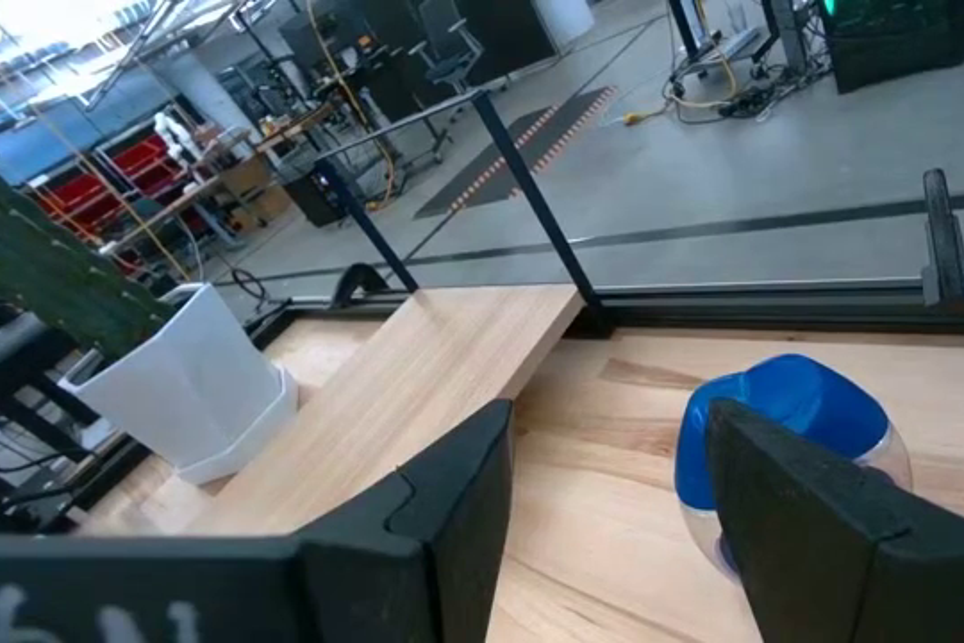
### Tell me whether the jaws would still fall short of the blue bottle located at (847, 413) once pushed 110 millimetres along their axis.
nope

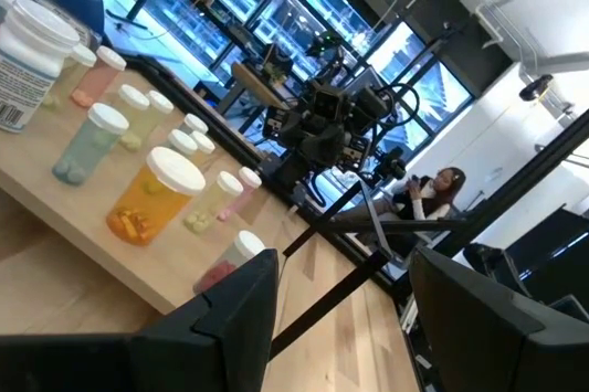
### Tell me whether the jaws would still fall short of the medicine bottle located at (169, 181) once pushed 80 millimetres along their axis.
yep

